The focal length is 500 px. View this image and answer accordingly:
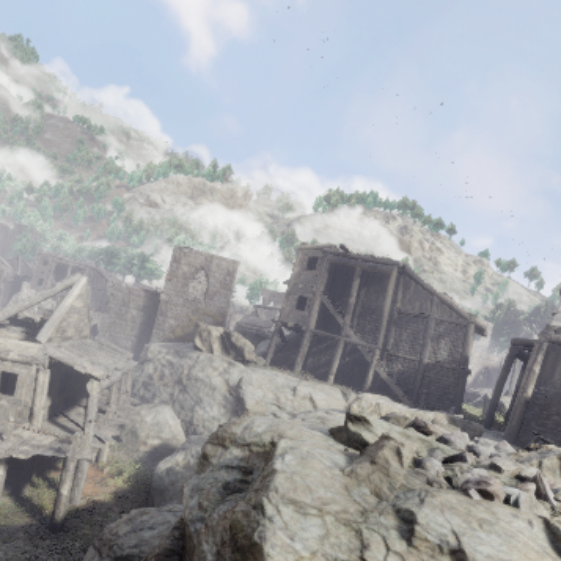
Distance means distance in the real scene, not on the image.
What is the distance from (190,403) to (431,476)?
71.5 ft

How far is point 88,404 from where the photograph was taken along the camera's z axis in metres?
18.7

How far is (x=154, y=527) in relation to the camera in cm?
1184

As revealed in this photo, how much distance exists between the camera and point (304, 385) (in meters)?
29.2

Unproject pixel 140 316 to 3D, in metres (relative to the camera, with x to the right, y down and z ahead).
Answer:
(-13.08, 3.65, 45.98)

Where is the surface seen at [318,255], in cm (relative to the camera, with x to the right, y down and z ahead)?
(248, -146, 3469)

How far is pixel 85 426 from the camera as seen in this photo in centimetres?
1857

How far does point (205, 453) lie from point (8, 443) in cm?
974

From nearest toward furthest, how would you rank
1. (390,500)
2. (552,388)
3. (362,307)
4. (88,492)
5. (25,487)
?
1. (390,500)
2. (25,487)
3. (88,492)
4. (552,388)
5. (362,307)

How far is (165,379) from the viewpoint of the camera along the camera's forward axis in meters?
30.3

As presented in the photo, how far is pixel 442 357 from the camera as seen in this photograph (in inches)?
1269

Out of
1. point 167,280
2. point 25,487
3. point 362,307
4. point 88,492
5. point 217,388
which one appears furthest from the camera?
point 167,280

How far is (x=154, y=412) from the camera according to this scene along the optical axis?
27043 millimetres

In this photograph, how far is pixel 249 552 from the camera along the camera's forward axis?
21.9ft

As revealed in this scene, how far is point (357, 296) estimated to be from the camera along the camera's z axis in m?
35.1

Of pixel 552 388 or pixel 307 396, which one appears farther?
pixel 307 396

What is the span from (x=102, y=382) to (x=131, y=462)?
4.80m

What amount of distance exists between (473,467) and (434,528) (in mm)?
3115

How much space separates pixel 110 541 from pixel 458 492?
865cm

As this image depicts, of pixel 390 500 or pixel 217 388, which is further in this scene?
pixel 217 388

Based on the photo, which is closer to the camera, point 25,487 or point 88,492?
point 25,487

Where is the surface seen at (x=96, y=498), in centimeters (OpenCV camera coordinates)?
(-735, 880, 1903)

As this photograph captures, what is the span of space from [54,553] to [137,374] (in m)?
17.1
